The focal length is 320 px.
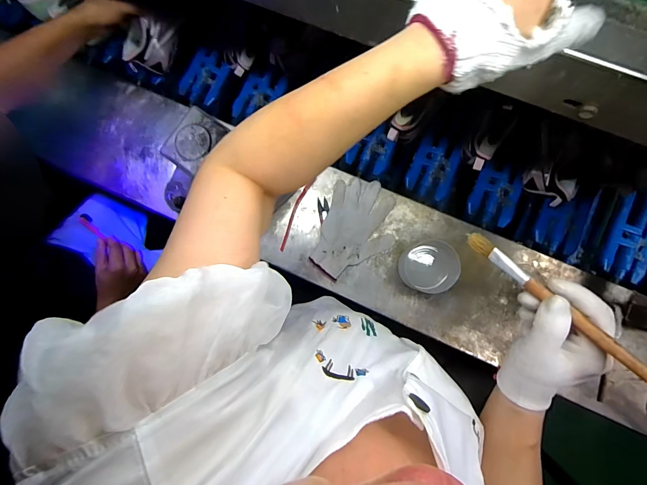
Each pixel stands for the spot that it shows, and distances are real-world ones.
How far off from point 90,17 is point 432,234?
775 mm

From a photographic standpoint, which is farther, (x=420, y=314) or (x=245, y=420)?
(x=420, y=314)

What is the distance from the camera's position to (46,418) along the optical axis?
13.4 cm

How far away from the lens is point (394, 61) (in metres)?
0.239

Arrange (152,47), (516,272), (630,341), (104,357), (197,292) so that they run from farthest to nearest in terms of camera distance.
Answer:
(152,47) → (630,341) → (516,272) → (197,292) → (104,357)

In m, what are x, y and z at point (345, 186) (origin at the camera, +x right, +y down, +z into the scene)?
(0.044, -0.115, 0.651)

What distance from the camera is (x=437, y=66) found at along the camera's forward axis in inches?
9.31

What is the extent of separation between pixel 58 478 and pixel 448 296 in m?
0.606

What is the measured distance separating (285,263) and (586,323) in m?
0.495

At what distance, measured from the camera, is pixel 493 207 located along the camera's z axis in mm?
669

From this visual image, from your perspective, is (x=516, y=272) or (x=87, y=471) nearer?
(x=87, y=471)

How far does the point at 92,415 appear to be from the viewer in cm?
14.0

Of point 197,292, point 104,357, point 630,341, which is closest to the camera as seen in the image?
point 104,357

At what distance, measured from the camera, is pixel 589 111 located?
311 mm

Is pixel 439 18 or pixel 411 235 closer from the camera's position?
pixel 439 18

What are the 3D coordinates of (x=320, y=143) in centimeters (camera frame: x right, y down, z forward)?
(-0.3, -8.4, 27.0)

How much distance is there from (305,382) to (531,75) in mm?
370

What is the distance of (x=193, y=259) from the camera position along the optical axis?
225 mm

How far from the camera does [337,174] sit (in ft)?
2.168

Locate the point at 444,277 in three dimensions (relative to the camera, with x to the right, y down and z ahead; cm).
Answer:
(22.6, 6.5, 59.2)

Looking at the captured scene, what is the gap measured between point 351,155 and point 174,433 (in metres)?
0.625

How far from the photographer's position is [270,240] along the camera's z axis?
659 millimetres

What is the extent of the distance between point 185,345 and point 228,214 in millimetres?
114
